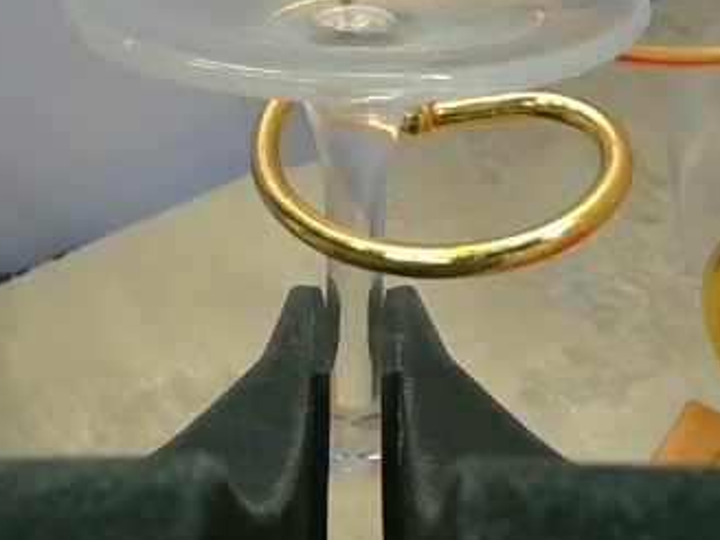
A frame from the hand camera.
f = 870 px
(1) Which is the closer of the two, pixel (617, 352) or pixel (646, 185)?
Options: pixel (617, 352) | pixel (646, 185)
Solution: pixel (617, 352)
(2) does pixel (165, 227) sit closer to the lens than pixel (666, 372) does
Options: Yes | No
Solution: No
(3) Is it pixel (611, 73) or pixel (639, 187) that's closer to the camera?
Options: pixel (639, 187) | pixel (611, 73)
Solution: pixel (639, 187)
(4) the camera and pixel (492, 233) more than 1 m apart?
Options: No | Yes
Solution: No
